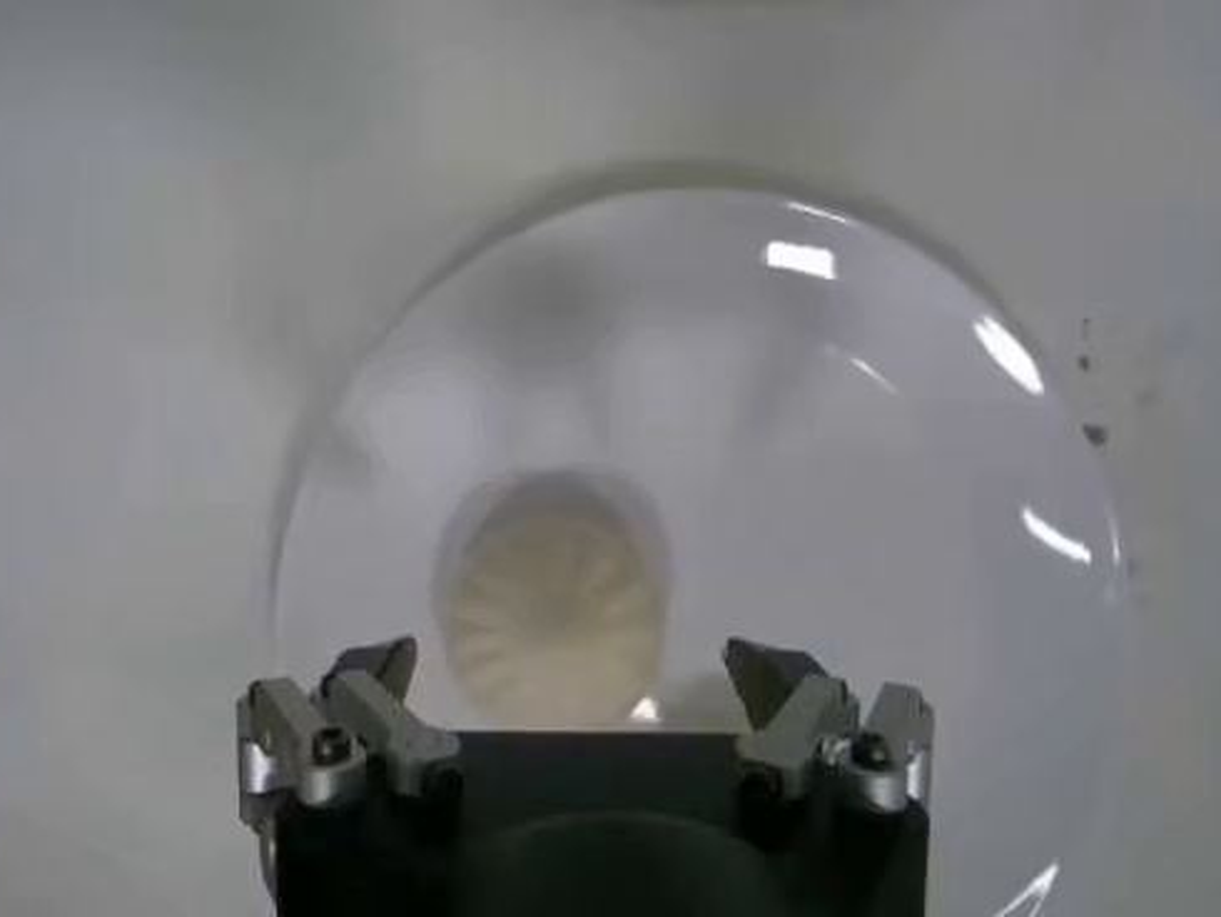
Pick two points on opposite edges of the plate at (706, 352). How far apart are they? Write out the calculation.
Real size ≈ 32.0 cm
Edges: (360, 366), (1129, 651)
Size in pixels = sqrt((1129 - 360)^2 + (651 - 366)^2) = 820 px
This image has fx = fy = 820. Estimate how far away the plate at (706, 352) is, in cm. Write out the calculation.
Distance = focal length * real size / size in pixels = 820 * 32.0 / 820 = 32.0 cm
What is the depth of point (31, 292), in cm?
30.6
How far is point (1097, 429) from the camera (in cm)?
33.2
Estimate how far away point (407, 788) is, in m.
0.145
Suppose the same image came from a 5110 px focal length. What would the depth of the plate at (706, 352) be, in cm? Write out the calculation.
Distance = focal length * real size / size in pixels = 5110 * 32.0 / 820 = 199.4 cm
